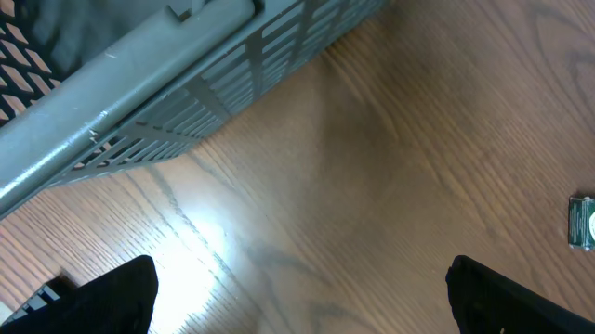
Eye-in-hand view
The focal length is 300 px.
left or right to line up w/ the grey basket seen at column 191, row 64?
left
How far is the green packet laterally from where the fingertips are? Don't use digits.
right thirty-five centimetres
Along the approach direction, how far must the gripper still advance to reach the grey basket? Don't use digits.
five centimetres
